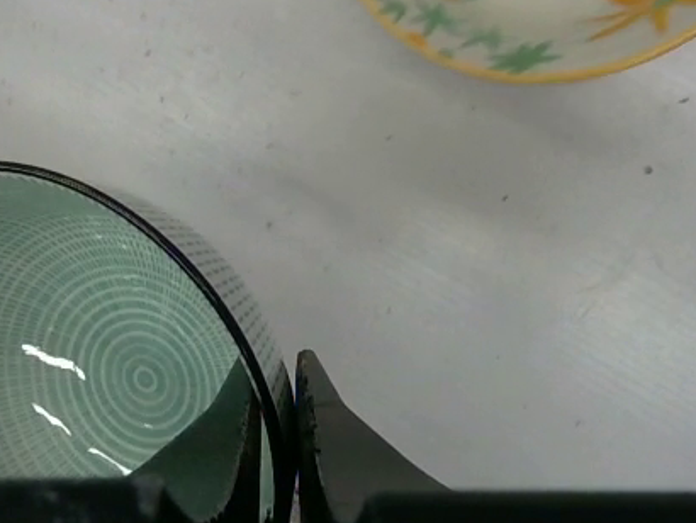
From where this photo was taken, how far away is the spot at (145, 182)? A rough figure will do. -> About 306 mm
What's the depth to the pale green bowl near (39, 364)? A rough figure will do. -> About 169 mm
Estimate the camera's range to the spot at (240, 265). A rough figure will do. -> About 306 mm
